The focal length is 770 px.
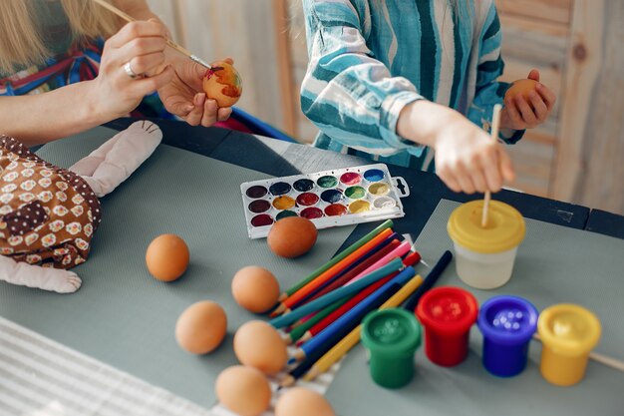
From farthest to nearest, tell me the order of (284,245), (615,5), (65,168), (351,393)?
1. (615,5)
2. (65,168)
3. (284,245)
4. (351,393)

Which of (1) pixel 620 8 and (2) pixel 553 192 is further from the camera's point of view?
(2) pixel 553 192

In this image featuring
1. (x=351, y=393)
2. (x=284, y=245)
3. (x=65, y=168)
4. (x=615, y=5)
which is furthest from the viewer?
(x=615, y=5)

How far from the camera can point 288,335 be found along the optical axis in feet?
2.76

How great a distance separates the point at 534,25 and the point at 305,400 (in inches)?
48.6

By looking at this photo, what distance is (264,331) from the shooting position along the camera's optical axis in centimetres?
80

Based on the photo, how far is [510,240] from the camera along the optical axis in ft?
2.71

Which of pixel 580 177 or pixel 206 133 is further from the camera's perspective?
pixel 580 177

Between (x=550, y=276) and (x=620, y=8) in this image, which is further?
(x=620, y=8)

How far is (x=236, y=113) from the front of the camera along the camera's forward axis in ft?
4.25

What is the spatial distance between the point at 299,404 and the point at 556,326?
27 centimetres

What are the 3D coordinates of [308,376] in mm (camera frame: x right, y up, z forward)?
(-4, -175, 802)

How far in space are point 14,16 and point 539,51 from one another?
3.62 ft

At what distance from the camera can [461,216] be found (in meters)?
0.86

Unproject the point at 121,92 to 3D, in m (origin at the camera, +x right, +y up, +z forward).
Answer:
(-0.26, 0.16, 1.07)

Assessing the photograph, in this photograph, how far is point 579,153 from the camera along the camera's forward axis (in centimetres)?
182

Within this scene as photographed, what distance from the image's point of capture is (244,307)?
34.7 inches

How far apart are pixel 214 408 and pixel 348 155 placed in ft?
1.52

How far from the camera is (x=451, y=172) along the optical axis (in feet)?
2.58

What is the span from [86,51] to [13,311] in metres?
0.60

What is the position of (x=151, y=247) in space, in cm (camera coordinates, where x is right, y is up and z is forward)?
(-20, -5, 94)

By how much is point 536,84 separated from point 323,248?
1.38 feet

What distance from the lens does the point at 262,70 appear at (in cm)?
216
